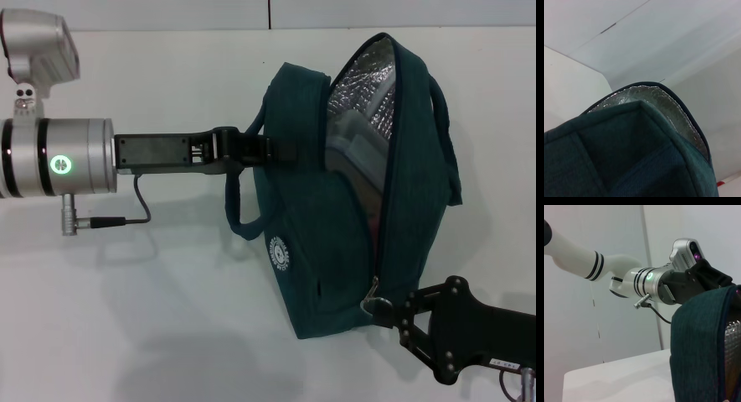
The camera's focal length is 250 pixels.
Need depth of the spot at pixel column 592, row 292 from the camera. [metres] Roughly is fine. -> 1.4
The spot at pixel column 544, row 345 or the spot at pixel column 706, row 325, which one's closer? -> spot at pixel column 706, row 325
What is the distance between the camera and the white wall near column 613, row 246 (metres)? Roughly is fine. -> 1.4
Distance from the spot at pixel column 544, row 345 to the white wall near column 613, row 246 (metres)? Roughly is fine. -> 0.6
